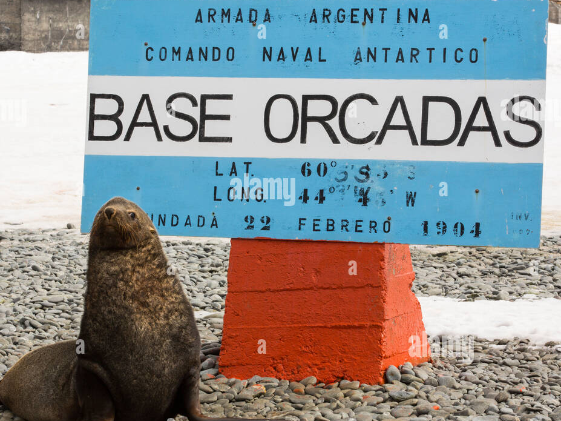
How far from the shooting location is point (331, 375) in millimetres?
5101

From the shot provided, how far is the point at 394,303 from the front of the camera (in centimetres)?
522

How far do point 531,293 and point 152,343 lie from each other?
15.1 ft

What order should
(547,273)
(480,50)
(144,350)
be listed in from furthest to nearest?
(547,273) → (480,50) → (144,350)

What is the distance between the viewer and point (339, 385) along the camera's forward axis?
503 cm

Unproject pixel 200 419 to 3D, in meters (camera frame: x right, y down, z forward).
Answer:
(-0.38, 1.00, 4.24)

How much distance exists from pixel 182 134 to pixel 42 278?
133 inches

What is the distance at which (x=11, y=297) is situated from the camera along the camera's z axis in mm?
7388

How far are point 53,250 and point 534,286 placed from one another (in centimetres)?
485

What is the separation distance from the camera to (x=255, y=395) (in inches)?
193

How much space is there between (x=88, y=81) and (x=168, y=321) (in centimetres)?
172

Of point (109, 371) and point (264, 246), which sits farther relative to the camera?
point (264, 246)

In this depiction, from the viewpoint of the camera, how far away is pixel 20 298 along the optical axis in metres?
7.36

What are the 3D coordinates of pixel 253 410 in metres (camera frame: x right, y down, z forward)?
(-0.14, 1.05, 4.66)

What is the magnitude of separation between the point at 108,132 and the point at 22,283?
3.08m

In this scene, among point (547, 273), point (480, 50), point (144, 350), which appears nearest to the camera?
point (144, 350)

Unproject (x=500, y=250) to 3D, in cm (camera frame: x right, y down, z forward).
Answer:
(251, 46, 1017)

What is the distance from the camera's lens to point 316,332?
5.12 m

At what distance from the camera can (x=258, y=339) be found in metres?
5.19

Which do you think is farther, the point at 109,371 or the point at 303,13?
the point at 303,13

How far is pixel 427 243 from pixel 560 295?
3306 millimetres

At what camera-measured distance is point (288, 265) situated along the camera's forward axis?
16.8 ft

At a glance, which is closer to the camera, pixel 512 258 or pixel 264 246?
pixel 264 246
